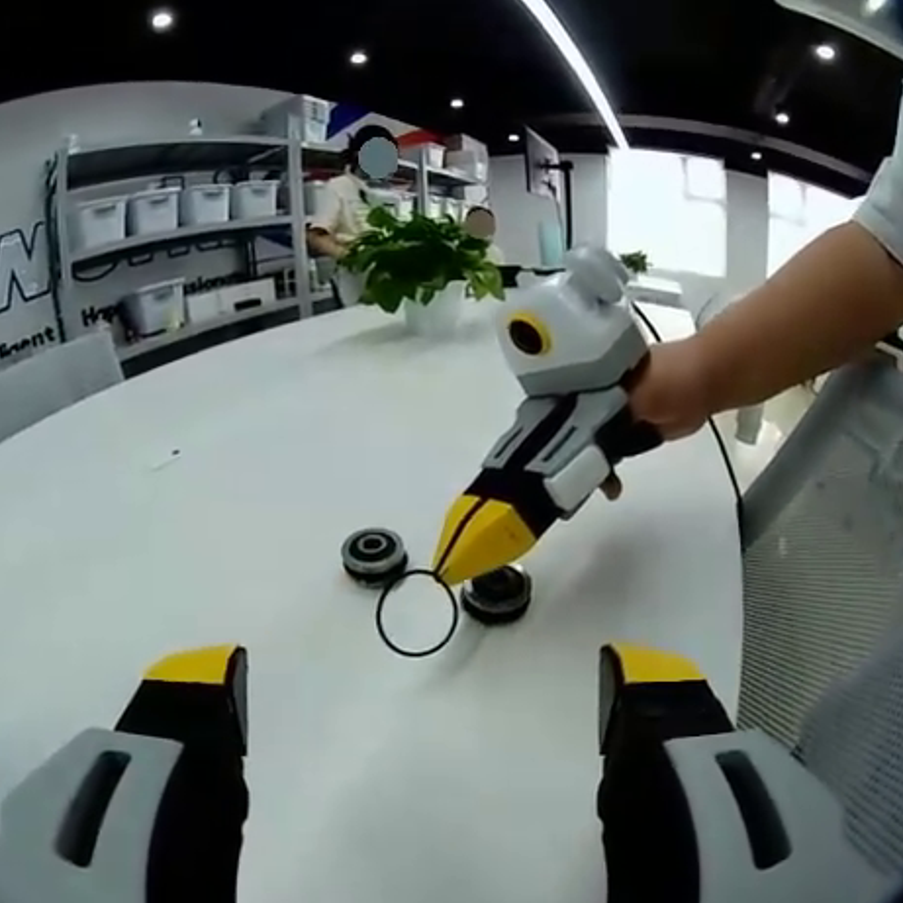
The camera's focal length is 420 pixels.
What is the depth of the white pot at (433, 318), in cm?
95.1
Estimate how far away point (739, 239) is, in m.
3.770
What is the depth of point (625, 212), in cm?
443.3
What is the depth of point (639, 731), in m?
0.066
